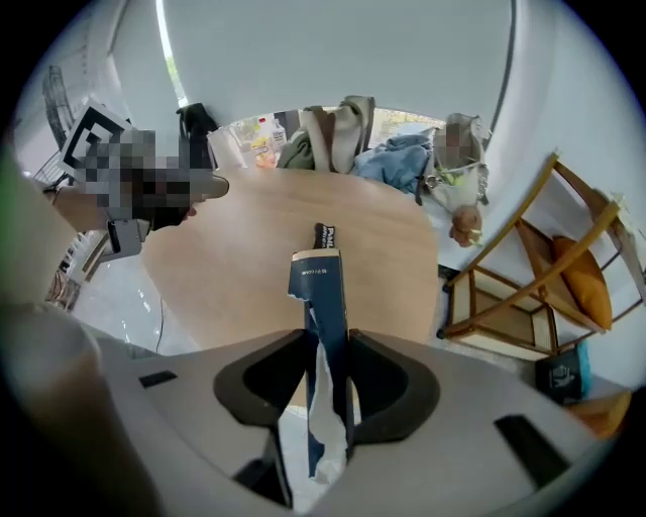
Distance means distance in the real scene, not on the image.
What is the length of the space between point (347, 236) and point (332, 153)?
1.124 feet

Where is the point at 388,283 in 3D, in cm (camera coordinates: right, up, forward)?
(8.8, -3.7, 20.7)

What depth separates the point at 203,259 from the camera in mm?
260

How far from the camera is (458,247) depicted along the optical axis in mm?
500

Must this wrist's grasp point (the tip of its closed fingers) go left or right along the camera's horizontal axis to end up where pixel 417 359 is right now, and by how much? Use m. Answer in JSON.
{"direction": "right", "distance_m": 0.052}

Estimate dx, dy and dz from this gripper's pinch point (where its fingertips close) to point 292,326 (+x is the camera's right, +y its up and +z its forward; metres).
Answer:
(-0.036, -0.034, 0.075)

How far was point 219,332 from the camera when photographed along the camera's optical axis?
0.580ft

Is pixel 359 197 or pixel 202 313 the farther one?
pixel 359 197

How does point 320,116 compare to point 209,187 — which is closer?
point 209,187

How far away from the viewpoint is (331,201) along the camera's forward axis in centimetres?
33.0

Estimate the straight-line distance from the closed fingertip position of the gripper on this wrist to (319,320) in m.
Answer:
0.011

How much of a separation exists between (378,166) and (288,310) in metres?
0.430

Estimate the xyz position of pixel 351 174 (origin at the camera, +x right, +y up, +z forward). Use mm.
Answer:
(86, 280, 475)

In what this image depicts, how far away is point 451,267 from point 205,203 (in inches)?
39.26

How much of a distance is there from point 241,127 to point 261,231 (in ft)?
2.547

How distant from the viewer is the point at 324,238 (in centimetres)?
25.4

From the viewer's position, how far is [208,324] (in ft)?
0.601

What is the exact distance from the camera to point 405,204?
0.310 metres

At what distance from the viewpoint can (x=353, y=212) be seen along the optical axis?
0.302 metres

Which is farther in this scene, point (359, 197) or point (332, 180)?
point (332, 180)

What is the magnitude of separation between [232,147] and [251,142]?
0.136 meters

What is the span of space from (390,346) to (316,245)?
0.189m

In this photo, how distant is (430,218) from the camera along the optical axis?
1.546ft

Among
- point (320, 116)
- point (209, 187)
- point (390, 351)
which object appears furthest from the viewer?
point (320, 116)

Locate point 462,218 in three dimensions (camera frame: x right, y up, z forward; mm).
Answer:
(341, 97, 302)

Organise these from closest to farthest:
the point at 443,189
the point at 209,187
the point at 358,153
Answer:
the point at 209,187 < the point at 443,189 < the point at 358,153

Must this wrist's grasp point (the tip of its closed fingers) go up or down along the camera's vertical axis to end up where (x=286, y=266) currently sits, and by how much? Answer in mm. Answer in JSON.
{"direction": "up", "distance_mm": 39}
